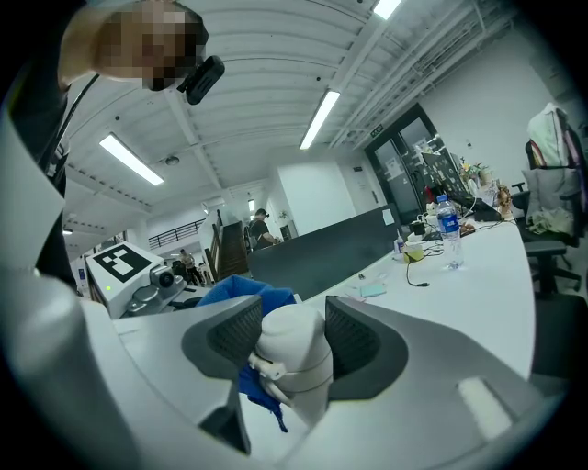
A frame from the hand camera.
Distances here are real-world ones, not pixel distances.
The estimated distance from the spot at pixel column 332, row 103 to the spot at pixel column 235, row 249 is 20 feet.
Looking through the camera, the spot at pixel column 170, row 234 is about 21 feet away.
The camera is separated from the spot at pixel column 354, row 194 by 10 feet.
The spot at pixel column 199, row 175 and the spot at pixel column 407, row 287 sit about 12 feet from each other.
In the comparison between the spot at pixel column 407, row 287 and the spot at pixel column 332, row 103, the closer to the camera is the spot at pixel column 407, row 287.
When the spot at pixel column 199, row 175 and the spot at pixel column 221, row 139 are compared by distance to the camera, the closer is the spot at pixel column 221, row 139.
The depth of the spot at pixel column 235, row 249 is 19 feet.
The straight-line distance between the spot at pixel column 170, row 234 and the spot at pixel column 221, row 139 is 26 feet.
